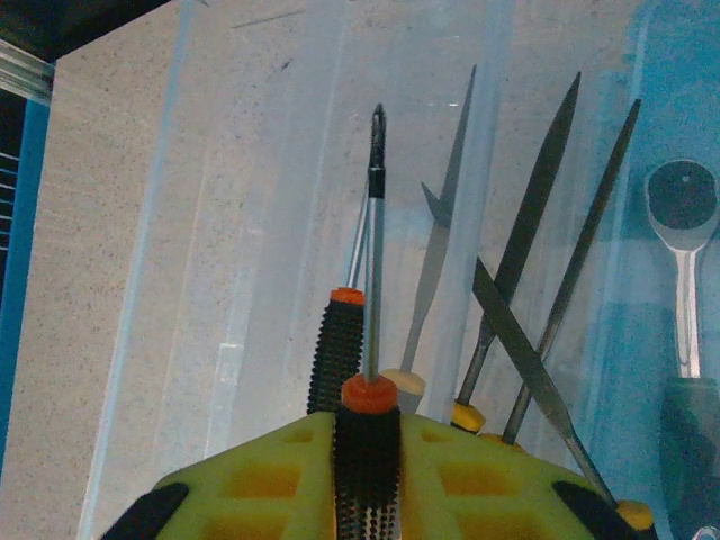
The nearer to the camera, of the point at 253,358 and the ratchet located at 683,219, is the ratchet located at 683,219.
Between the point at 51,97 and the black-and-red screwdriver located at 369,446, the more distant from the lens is the point at 51,97.
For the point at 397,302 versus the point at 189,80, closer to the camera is the point at 397,302.
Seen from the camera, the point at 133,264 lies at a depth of 37.3 cm.
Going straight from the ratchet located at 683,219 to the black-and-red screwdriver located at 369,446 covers 16.4 cm.
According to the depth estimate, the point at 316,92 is 29.5 cm from the camera.
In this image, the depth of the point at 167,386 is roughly 33.3 cm.
